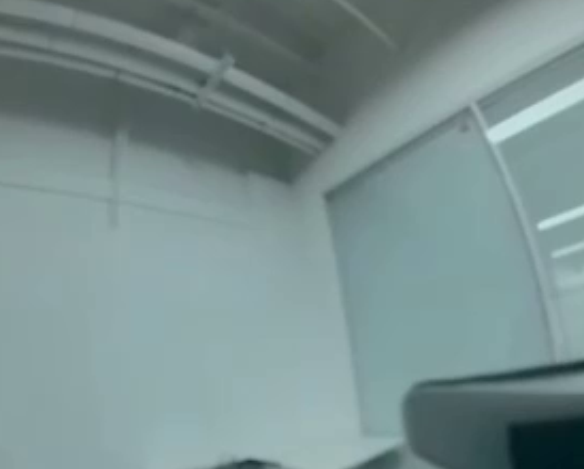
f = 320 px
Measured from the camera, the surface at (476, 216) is 1.56 m away.
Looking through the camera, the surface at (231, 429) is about 1.40 m away.
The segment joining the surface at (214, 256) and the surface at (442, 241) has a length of 1.24 m.
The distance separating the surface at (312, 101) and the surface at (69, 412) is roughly 2.64 m.
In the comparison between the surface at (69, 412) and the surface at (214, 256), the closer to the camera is the surface at (69, 412).
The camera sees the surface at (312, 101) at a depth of 2.61 m.
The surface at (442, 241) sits 1.66 m from the camera.
